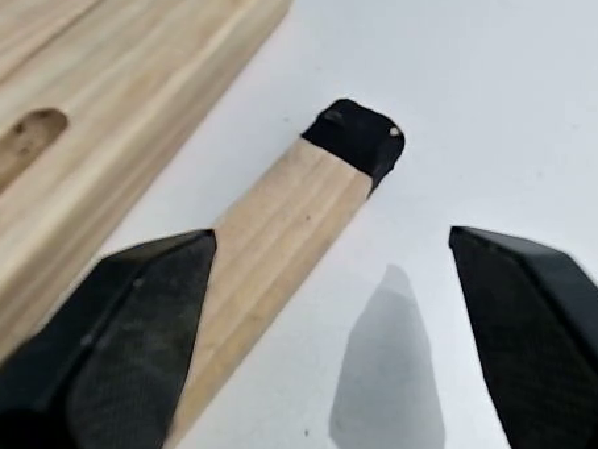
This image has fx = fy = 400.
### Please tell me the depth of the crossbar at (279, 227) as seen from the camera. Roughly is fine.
0.11 m

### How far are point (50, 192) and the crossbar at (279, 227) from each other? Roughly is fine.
0.05 m

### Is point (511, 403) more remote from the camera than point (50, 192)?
No

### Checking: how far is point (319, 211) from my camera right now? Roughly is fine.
0.11 m

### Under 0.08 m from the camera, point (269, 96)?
No

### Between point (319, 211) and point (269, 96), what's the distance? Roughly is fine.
0.06 m

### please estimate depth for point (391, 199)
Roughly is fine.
0.13 m

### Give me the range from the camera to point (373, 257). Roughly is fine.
0.12 m

